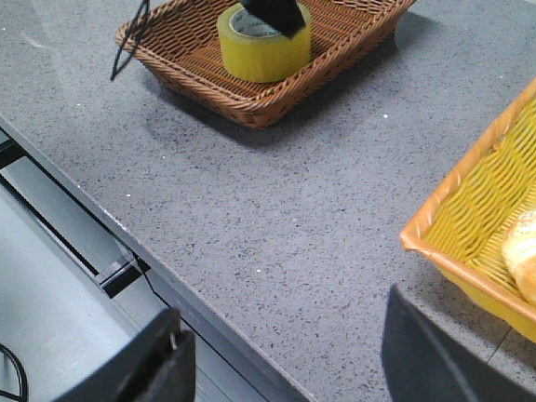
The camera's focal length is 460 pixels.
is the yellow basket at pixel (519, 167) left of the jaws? no
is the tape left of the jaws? yes
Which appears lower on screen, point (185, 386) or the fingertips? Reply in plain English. Point (185, 386) is lower in the photo.
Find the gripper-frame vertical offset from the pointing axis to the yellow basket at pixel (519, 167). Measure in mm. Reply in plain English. Move the gripper 35 millimeters down.
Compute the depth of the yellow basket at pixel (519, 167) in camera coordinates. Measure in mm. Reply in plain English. I'd estimate 407 millimeters.
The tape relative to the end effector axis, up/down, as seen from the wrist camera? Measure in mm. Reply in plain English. A correction of 55 millimeters up.
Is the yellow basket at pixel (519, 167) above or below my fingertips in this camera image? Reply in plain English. In the camera image, the yellow basket at pixel (519, 167) is above the fingertips.
